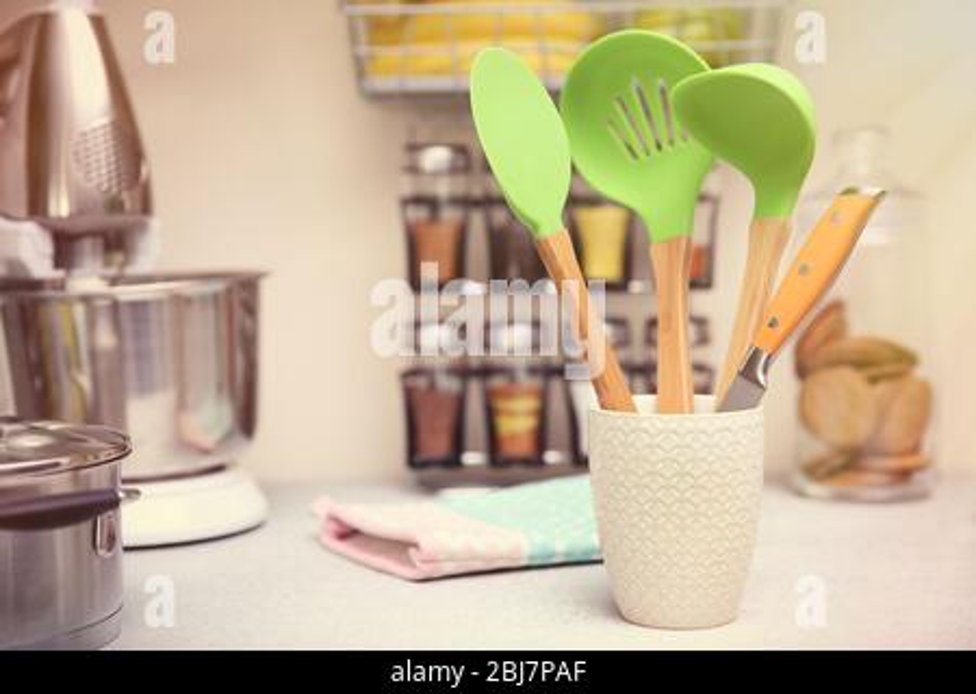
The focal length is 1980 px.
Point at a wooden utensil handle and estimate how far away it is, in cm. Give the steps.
Position in the image: (753, 291)
Opposite edges: (721, 400), (775, 220)
Size in pixels = √((775 − 721)² + (400 − 220)²) = 188 px
True size ≈ 10.8 cm
Distance from the camera = focal length × true size / size in pixels = 1980 × 10.8 / 188 = 113.7 cm
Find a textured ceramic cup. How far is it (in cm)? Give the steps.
Position in the image: (677, 510)
Opposite edges: (675, 415), (679, 627)
Size in pixels = √((679 − 675)² + (627 − 415)²) = 212 px
True size ≈ 11.9 cm
Distance from the camera = focal length × true size / size in pixels = 1980 × 11.9 / 212 = 111.1 cm
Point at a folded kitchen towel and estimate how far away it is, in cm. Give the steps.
Position in the image: (467, 530)
Opposite edges: (322, 538), (593, 523)
Size in pixels = √((593 − 322)² + (538 − 523)²) = 271 px
True size ≈ 17.8 cm
Distance from the camera = focal length × true size / size in pixels = 1980 × 17.8 / 271 = 130.1 cm
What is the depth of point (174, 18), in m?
1.571
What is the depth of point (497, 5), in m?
1.428
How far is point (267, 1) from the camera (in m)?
1.577
